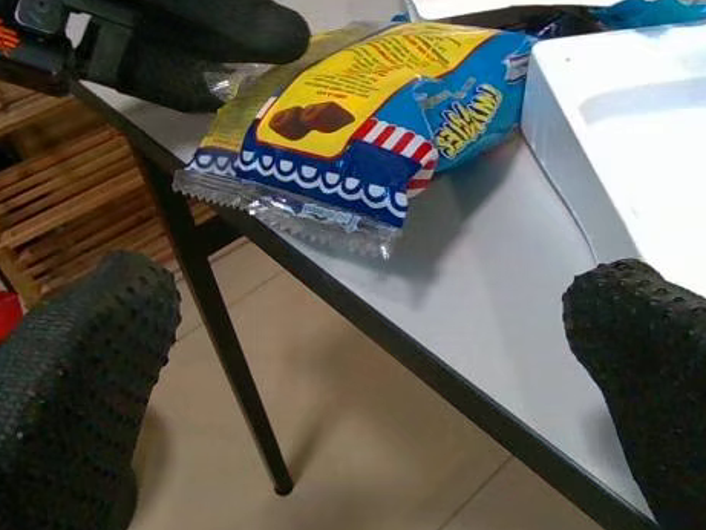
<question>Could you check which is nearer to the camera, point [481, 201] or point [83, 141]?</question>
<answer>Point [481, 201] sits closer.</answer>
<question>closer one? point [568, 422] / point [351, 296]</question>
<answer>Closer: point [568, 422]</answer>
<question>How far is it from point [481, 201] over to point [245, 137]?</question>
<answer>I get 8 centimetres.</answer>
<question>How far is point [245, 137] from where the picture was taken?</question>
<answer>The depth is 20 centimetres.</answer>
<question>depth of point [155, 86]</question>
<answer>It's about 23 centimetres away.</answer>
